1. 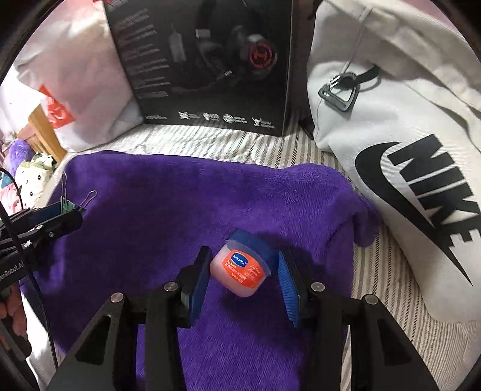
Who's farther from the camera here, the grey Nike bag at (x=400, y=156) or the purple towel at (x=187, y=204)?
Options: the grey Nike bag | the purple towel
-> the purple towel
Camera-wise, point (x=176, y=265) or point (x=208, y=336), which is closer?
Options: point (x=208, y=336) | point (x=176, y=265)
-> point (x=208, y=336)
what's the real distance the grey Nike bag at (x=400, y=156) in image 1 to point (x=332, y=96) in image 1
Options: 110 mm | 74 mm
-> 74 mm
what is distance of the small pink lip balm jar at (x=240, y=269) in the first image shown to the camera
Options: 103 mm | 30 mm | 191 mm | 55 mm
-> 103 mm
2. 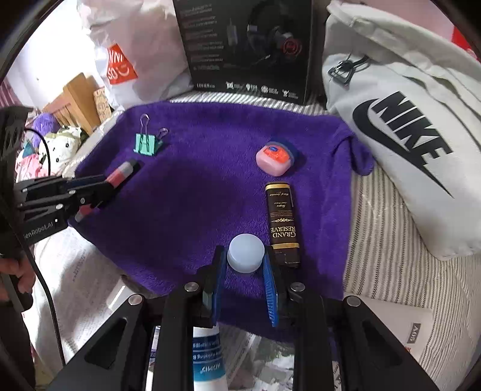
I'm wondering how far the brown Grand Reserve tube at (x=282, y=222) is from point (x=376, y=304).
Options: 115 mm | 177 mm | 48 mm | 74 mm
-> 115 mm
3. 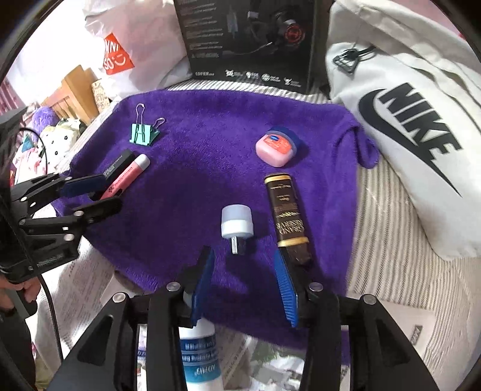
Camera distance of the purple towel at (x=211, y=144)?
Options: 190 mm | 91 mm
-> 190 mm
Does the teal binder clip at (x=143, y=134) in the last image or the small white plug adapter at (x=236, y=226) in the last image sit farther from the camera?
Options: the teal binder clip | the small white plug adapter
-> the teal binder clip
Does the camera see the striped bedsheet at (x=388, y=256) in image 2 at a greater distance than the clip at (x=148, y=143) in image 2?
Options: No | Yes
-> No
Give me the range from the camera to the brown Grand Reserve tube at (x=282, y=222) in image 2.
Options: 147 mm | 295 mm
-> 147 mm
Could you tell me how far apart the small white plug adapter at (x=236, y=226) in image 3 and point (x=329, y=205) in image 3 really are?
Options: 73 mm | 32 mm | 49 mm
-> 73 mm
